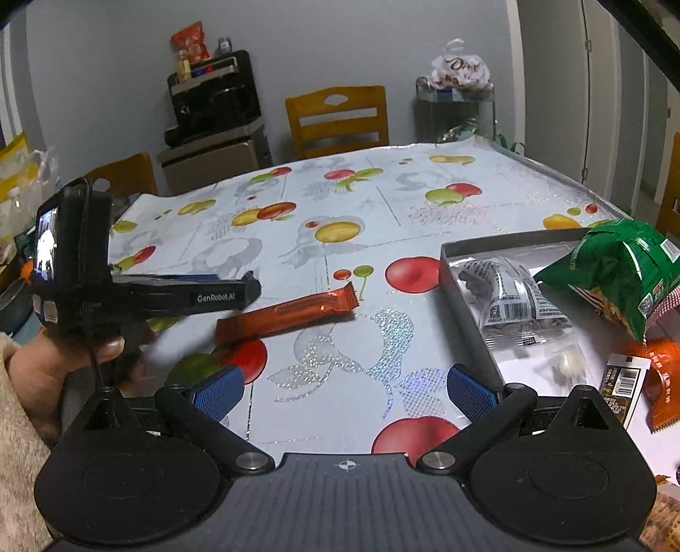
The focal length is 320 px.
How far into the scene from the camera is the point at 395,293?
0.885ft

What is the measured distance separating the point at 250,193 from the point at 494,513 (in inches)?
23.49

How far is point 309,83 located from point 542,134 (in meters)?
2.039

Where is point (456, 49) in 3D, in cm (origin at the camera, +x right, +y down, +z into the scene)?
(46.4, -102.0, 98.5)

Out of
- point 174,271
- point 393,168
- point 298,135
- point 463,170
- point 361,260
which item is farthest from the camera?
point 298,135

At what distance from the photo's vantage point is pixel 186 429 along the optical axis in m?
0.065

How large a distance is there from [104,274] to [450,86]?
4.542 feet

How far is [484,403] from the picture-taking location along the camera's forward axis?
94 millimetres

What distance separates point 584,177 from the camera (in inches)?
70.77

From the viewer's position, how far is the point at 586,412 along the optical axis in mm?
67

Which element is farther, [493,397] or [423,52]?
[423,52]

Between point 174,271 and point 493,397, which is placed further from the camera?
point 174,271

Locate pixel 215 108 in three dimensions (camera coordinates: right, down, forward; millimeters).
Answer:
(-558, -780, 1105)

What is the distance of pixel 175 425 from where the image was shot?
0.068 metres

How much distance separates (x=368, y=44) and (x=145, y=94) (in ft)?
3.672

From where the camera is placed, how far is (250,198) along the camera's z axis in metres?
0.528

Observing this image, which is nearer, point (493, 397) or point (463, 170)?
point (493, 397)

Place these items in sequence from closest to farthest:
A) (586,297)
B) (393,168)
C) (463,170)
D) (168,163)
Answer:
(586,297)
(463,170)
(393,168)
(168,163)

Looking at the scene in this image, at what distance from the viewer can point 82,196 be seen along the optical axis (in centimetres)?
11.6

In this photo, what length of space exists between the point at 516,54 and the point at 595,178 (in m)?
1.190

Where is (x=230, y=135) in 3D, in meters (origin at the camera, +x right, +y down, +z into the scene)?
(-0.442, -0.593, 1.049)

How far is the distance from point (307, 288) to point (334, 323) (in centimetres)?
5.8

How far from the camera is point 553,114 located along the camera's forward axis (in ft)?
5.990
